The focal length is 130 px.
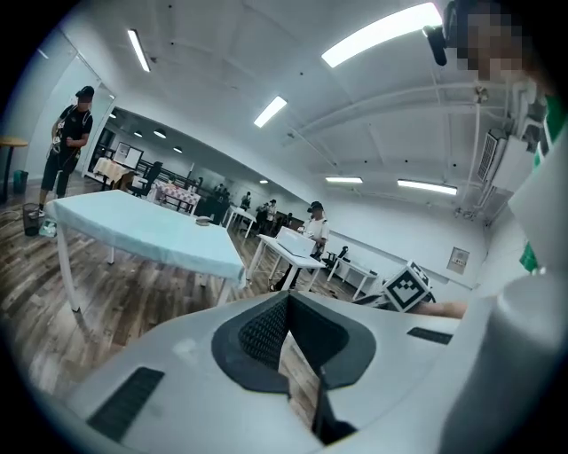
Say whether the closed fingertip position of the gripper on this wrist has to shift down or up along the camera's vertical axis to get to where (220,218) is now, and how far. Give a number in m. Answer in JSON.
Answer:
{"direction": "up", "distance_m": 0.250}

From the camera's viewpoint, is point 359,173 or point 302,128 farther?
point 359,173

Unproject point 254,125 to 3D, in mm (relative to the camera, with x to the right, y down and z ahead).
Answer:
(-963, -2969, 3295)

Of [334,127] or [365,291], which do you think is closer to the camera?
[334,127]

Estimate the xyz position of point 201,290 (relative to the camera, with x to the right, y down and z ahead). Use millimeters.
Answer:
(-968, 715, 1290)

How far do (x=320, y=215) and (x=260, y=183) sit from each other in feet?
12.016

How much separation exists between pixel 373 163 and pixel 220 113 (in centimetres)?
422.5

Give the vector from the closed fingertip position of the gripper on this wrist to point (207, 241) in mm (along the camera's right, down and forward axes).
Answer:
(-566, 46, 741)

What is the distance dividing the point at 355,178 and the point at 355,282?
3.066 meters

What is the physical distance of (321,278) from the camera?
137.47 inches

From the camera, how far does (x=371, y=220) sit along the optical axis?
3945 millimetres

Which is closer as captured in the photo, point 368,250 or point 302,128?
point 302,128

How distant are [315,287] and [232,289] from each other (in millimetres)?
1845

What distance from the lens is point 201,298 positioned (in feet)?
3.864

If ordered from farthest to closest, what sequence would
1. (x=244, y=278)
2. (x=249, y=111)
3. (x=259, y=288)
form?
(x=249, y=111) → (x=259, y=288) → (x=244, y=278)

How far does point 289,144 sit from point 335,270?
4.434 m

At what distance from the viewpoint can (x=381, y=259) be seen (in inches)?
135.78

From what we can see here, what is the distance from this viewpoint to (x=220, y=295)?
78.4 centimetres

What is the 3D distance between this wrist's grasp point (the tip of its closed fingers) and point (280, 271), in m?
2.914

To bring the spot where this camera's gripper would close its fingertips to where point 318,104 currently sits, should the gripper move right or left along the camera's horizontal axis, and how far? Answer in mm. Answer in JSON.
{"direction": "right", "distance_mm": 617}

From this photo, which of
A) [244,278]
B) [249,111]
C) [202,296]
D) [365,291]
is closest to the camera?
[244,278]

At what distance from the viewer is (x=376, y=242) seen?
3.656 metres

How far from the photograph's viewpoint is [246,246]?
348.1cm

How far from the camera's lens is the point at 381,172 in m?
2.946

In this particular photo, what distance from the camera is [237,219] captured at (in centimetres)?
560.2

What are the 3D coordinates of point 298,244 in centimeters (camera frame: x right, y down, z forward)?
(13.4, 20.3, 159.3)

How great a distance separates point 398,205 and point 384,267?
1.929m
